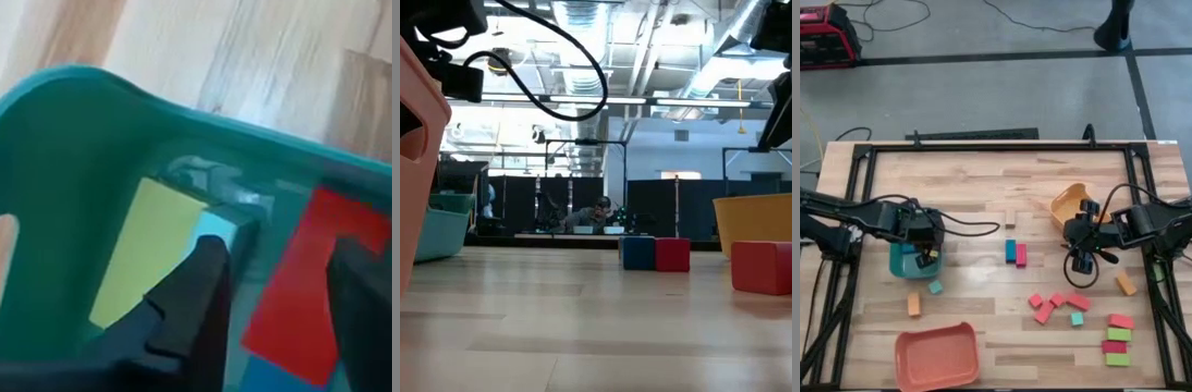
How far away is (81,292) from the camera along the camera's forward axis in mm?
199

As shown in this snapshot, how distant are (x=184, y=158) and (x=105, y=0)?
0.075 m

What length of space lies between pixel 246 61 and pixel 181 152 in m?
0.044

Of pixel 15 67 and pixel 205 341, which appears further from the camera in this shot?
pixel 15 67

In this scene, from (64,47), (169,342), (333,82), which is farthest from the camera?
(64,47)

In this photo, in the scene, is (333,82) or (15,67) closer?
(333,82)

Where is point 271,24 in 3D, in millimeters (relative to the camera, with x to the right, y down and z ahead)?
(29, -66, 186)

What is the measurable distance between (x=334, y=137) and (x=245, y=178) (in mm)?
37

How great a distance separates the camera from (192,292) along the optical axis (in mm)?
78

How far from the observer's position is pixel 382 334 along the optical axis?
0.245ft

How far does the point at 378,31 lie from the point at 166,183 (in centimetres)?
9.7

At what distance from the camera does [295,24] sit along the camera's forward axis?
183 millimetres

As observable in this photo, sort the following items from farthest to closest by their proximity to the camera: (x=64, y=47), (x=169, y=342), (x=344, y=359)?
1. (x=64, y=47)
2. (x=344, y=359)
3. (x=169, y=342)

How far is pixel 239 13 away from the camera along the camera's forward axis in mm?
189

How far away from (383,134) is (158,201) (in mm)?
87

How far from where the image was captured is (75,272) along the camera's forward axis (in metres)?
0.196

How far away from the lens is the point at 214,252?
0.096 meters

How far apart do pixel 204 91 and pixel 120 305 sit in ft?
0.291

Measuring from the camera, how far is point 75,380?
0.119 feet

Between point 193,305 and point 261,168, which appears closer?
point 193,305

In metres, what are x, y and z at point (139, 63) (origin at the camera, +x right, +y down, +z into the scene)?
(-0.023, -0.054, 0.201)

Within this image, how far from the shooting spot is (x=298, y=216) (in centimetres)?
18.1

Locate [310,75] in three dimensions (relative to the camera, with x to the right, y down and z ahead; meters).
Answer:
(0.044, -0.046, 0.183)
